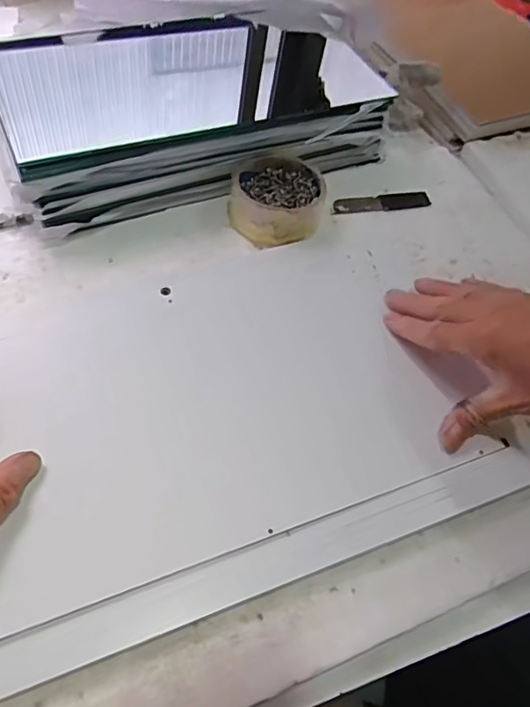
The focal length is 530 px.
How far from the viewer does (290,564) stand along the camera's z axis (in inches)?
12.99

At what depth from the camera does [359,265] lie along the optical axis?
47.9 centimetres

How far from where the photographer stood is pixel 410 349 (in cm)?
43.6

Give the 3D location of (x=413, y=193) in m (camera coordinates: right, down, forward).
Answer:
(0.149, -0.164, 0.563)

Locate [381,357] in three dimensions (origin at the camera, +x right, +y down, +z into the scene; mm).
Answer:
(89, 3, 426)

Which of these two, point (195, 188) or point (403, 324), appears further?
point (195, 188)

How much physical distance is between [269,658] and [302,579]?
0.161 ft

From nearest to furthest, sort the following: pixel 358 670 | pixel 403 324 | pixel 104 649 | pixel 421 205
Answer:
pixel 104 649 < pixel 358 670 < pixel 403 324 < pixel 421 205

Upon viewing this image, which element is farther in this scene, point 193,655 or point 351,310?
point 351,310

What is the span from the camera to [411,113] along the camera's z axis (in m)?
0.658

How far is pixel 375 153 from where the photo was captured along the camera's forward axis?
1.915ft

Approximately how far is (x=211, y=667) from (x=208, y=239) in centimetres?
34.5

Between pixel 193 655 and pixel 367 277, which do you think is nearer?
pixel 193 655

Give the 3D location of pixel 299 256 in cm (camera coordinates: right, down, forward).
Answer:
(2.9, -8.8, 48.6)

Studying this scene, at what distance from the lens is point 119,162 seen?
0.454 m

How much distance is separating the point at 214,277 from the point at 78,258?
120 mm

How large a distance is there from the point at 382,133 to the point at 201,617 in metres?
0.484

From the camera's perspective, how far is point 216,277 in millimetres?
461

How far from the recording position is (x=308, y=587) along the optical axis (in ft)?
1.078

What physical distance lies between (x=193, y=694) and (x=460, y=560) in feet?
0.625

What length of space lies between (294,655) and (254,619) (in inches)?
1.16

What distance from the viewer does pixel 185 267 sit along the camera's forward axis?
46.3 centimetres

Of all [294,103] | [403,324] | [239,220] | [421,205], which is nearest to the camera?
[403,324]
